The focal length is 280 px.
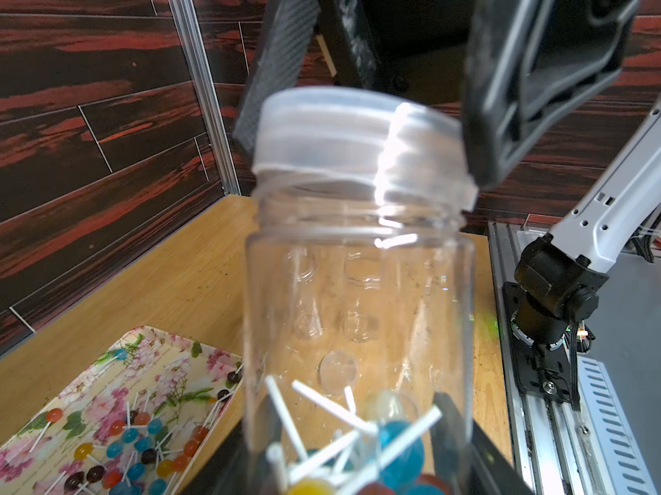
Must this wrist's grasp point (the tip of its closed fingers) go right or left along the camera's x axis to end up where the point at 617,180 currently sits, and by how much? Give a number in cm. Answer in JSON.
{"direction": "right", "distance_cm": 30.2}

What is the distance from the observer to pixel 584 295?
30.3 centimetres

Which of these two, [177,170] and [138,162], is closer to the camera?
[138,162]

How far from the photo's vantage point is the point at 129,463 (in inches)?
12.39

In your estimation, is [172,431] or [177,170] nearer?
[172,431]

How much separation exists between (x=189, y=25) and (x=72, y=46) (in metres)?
0.242

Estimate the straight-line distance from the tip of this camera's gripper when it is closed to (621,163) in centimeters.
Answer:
38.3

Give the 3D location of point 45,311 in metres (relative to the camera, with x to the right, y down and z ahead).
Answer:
(-0.465, 0.098, 0.492)

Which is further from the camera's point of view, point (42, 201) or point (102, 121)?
point (102, 121)

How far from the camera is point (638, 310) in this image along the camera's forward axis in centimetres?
42.7

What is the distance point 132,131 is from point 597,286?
0.789 m

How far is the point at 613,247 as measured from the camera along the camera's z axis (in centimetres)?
28.3

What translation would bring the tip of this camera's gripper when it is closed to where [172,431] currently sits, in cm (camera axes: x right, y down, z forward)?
(-19.1, 15.1, 24.3)

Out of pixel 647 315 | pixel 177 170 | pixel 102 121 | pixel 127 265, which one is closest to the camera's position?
pixel 647 315

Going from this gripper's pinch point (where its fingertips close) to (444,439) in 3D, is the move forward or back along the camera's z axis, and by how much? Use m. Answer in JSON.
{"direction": "back", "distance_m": 0.036}

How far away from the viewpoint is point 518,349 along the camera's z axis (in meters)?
0.383

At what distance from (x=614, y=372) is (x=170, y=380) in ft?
1.988

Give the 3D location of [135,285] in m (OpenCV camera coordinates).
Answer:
(-0.354, 0.066, 0.537)

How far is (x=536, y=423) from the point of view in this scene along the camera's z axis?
31.7 centimetres

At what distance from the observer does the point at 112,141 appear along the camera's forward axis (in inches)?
21.47

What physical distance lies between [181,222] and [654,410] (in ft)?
2.953

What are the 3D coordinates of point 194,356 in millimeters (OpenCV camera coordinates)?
(-194, 147, 415)

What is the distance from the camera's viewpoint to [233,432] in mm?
81

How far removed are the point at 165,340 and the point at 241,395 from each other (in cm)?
15.5

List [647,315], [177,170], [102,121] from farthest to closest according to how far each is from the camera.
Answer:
[177,170], [102,121], [647,315]

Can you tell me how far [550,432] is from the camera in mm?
309

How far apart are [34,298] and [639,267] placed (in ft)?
3.540
